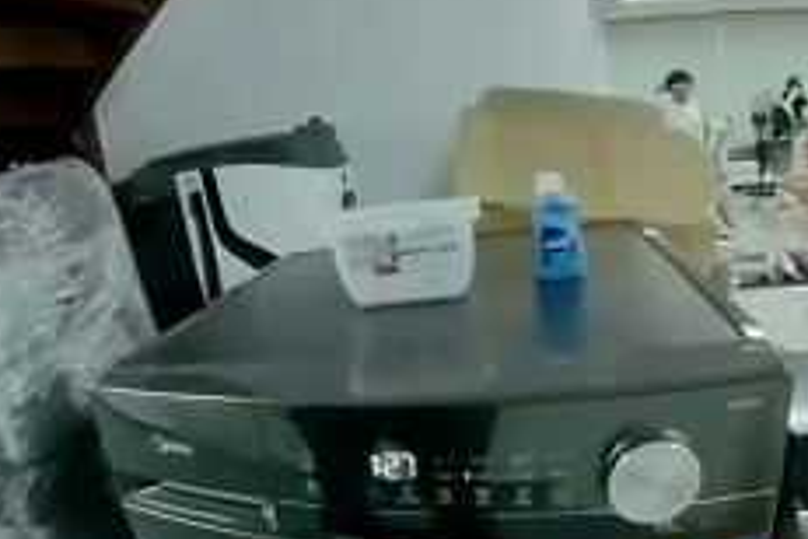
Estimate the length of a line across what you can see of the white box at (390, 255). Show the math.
Real span ~ 14.7 cm
Edges: (335, 261), (474, 246)
Span in pixels = sqrt((474 - 335)**2 + (261 - 246)**2) = 140 px
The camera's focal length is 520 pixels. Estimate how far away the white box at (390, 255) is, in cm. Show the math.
Depth = focal length * real span / span in pixels = 520 * 14.7 / 140 = 54.6 cm
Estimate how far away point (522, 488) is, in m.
0.349
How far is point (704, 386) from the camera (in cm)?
30.4
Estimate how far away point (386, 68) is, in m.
1.703
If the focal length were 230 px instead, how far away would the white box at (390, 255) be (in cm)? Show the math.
Depth = focal length * real span / span in pixels = 230 * 14.7 / 140 = 24.1 cm
